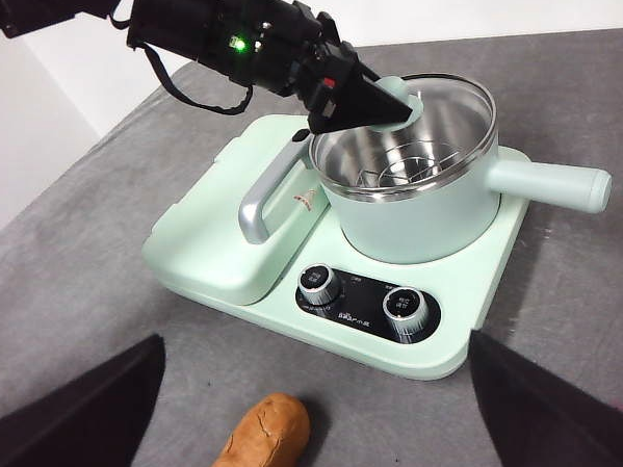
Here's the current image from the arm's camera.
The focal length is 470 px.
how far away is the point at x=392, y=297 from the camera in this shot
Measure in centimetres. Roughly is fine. about 37 centimetres
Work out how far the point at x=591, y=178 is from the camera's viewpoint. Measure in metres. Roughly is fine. about 0.32 metres
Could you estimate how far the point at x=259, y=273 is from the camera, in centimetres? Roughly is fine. about 43 centimetres
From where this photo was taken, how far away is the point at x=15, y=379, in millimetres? about 564 millimetres
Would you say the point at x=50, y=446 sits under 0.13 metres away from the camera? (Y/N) Y
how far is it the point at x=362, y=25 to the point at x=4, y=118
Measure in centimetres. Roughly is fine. about 102 centimetres
